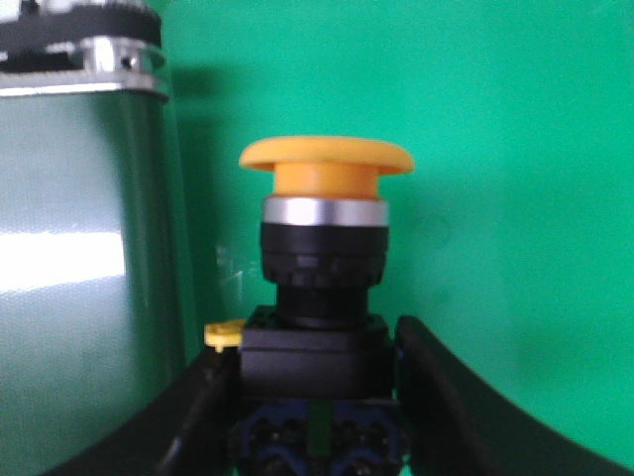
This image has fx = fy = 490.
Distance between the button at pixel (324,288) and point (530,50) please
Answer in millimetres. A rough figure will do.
190mm
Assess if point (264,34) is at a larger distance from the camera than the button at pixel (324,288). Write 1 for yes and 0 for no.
1
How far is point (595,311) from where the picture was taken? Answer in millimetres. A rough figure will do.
224mm
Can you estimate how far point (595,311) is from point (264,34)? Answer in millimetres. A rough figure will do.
195mm
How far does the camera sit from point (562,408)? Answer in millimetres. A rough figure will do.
220mm
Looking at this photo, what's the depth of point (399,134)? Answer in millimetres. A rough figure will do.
220mm
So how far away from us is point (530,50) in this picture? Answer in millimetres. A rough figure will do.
230mm
